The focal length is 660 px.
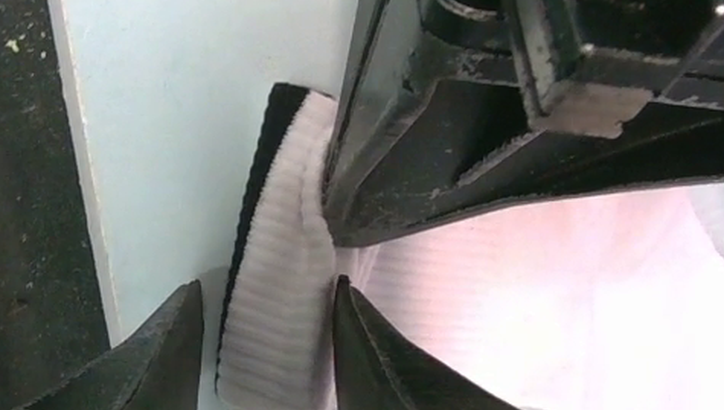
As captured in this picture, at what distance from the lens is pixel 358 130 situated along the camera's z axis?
0.12m

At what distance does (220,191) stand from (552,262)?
102 millimetres

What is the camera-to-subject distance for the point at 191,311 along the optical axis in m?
0.12

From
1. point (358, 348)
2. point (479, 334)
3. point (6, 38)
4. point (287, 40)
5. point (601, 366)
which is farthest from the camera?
point (601, 366)

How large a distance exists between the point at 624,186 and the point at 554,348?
0.09m

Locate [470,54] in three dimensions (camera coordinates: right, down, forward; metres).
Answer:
(0.013, -0.018, 0.081)

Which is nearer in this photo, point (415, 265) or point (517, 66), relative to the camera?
point (517, 66)

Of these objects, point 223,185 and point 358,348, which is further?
point 223,185

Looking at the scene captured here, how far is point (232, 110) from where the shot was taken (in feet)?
0.50

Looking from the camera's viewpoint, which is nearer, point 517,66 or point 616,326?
point 517,66

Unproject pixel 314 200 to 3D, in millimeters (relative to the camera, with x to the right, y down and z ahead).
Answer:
(-11, -1, 152)

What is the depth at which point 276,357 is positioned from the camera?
149 millimetres

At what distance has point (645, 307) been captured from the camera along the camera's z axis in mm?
227

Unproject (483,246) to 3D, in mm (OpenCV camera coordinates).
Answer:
(33, 11, 186)

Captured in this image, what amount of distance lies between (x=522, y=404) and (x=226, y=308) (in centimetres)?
9.8

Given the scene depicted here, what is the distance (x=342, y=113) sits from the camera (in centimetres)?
13.6

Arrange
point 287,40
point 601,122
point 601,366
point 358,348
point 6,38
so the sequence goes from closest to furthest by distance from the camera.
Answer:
point 601,122 → point 358,348 → point 6,38 → point 287,40 → point 601,366

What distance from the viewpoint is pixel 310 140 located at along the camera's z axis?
0.16 metres

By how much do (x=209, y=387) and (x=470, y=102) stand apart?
9.2 centimetres

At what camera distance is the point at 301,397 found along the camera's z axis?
15.0 centimetres

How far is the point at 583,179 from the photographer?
12.7cm

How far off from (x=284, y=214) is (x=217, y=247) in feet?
0.06
